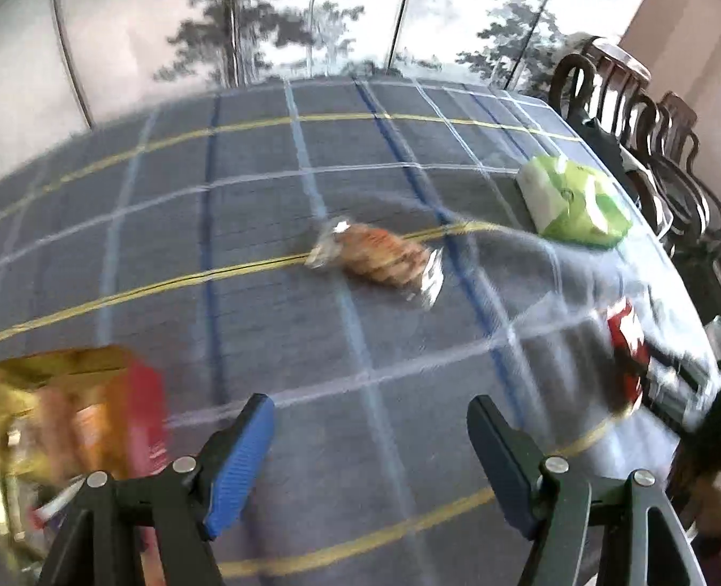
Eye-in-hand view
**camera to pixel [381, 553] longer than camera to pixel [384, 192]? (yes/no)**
no

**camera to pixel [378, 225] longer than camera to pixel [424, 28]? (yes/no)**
no

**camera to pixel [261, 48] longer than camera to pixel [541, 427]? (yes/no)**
yes

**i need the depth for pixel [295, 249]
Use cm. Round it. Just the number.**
27

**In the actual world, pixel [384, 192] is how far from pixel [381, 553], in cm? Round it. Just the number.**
31

